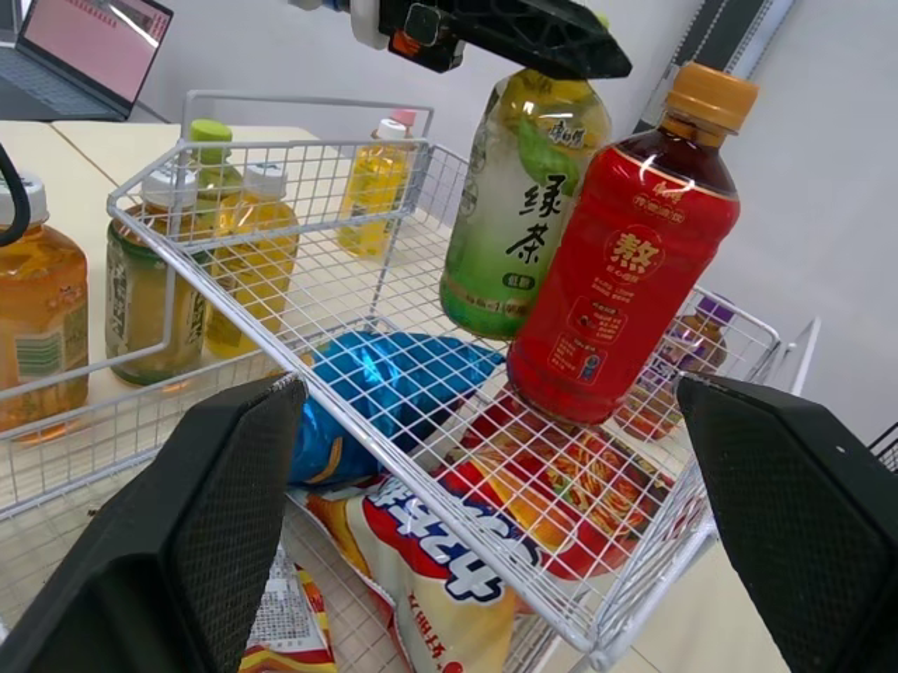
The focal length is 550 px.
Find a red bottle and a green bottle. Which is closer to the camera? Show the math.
Red bottle: pixel (618, 265), depth ≈ 20.7 cm
Green bottle: pixel (519, 209), depth ≈ 23.9 cm
Comparison: 20.7 < 23.9
Closer: red bottle
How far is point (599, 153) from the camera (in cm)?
21.2
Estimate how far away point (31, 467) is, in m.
0.300
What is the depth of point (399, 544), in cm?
26.3
